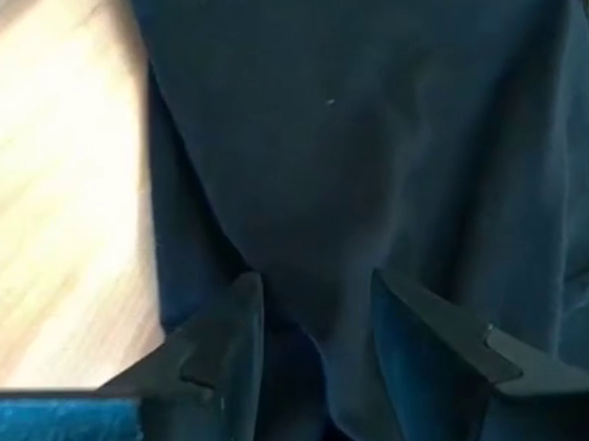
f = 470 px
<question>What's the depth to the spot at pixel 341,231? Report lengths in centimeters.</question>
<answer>14.2 centimeters.</answer>
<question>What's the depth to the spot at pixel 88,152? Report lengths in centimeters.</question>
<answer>10.9 centimeters.</answer>
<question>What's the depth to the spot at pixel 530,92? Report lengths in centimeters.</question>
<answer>18.4 centimeters.</answer>
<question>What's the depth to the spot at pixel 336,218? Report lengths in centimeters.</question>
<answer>14.2 centimeters.</answer>
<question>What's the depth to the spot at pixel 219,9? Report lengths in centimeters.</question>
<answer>12.7 centimeters.</answer>
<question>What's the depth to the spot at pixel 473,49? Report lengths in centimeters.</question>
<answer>18.0 centimeters.</answer>
